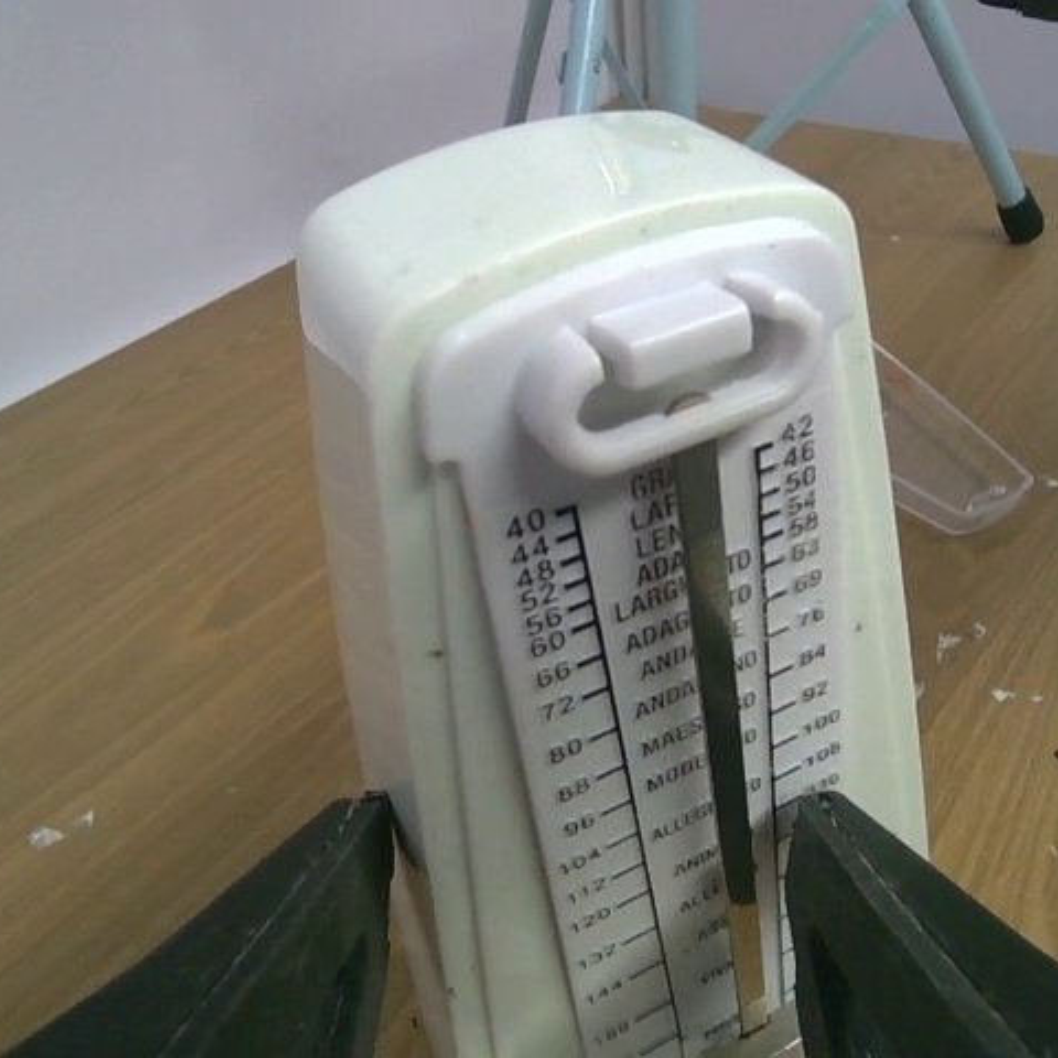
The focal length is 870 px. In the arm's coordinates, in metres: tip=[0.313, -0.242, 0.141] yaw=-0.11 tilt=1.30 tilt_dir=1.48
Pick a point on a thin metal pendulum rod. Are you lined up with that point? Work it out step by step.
Thin metal pendulum rod: at (695, 468)
Spot straight below the gripper: (587, 848)
Error right in the image: about 0.013 m
Error up in the image: about 0.003 m
Image right, in the arm's axes = (cos(yaw), sin(yaw)) = (cos(-0.11), sin(-0.11)) = (0.994, -0.110)
Image up, in the arm's axes = (-sin(yaw), cos(yaw)) = (0.110, 0.994)
Move = error right * image right + error up * image up = 0.013 * (0.994, -0.110) + 0.003 * (0.110, 0.994) = (0.013, 0.002) m
Target = tip + move = (0.313, -0.242) + (0.013, 0.002) = (0.326, -0.240) m
Length of the move = sqrt(0.013^2 + 0.002^2) = 0.013 m
Lined up (within 0.02 m)? 0.013 < 0.02, so yes
